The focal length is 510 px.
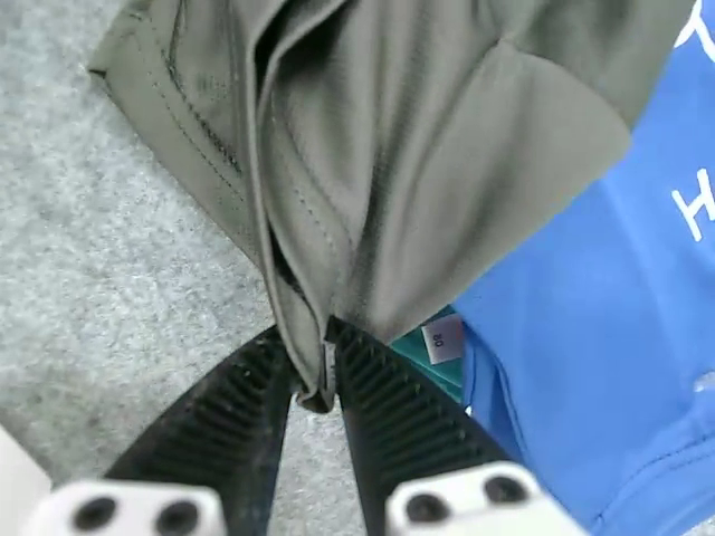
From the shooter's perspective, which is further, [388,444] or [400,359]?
[400,359]

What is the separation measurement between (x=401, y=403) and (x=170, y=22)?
0.370ft

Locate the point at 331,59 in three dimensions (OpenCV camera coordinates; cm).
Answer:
(-0.6, -5.5, 13.9)

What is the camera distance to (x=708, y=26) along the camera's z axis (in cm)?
14.1

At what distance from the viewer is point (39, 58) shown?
136 mm

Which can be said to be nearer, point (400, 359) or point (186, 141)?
point (400, 359)

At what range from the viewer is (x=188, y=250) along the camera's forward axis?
16.4cm

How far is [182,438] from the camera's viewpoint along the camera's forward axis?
9.0 centimetres

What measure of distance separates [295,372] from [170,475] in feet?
0.146

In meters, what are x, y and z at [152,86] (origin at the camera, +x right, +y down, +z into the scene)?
(-0.054, -0.047, 0.137)

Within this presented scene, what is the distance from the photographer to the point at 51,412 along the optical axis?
0.551ft

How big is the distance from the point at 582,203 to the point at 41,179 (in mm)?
153

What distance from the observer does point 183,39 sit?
0.447 feet

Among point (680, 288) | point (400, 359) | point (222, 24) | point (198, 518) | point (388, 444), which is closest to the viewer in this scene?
point (198, 518)

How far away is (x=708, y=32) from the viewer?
0.142 m

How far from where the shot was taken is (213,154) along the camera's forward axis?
0.142 meters

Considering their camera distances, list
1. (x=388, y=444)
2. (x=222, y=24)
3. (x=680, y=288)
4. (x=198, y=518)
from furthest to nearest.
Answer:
(x=680, y=288) > (x=222, y=24) > (x=388, y=444) > (x=198, y=518)

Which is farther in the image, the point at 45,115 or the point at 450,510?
the point at 45,115

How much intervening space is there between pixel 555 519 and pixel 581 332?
0.090 metres

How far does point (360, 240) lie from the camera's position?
147mm

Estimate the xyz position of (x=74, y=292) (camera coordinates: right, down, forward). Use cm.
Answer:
(-8.7, 0.9, 15.9)

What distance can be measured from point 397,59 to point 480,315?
76 millimetres

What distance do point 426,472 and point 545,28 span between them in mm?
123
